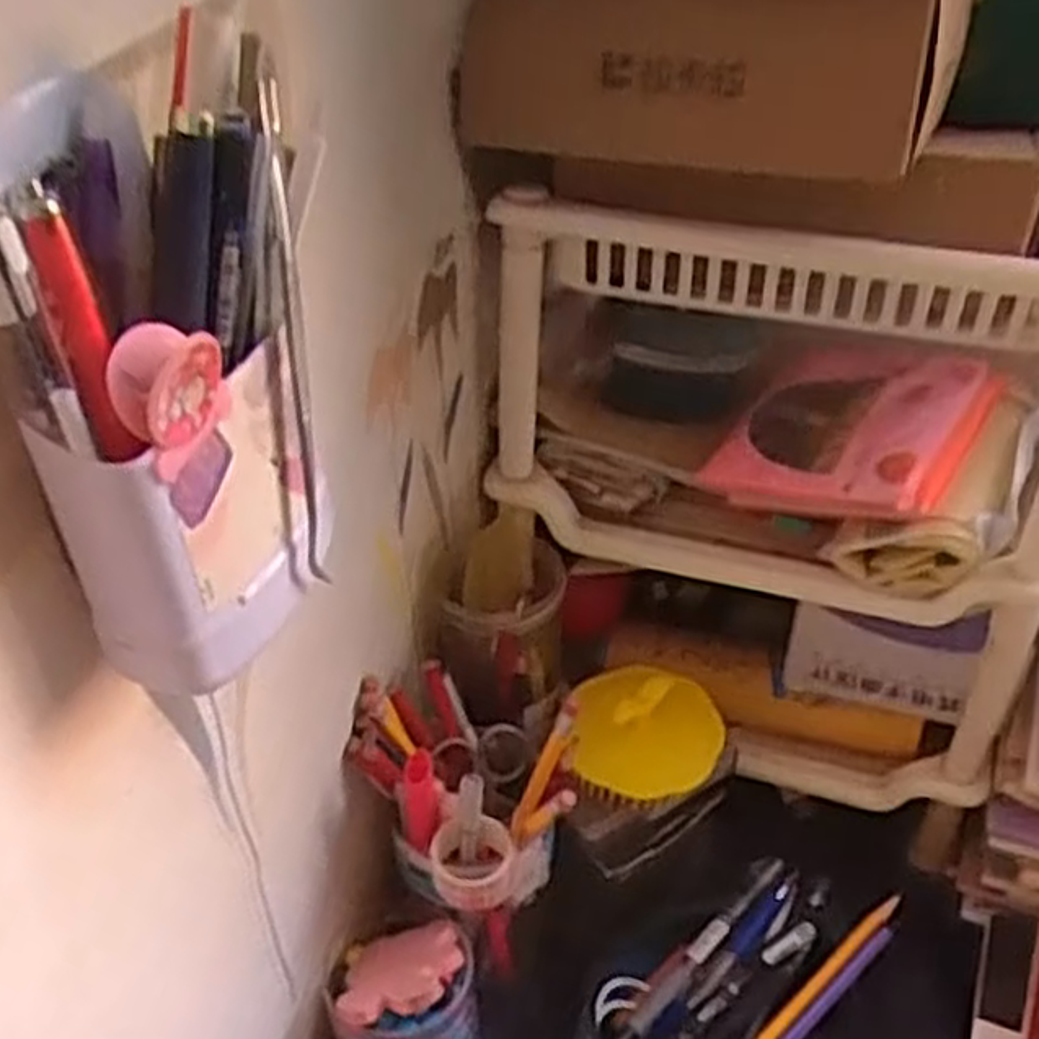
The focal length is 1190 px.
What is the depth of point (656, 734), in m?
0.561
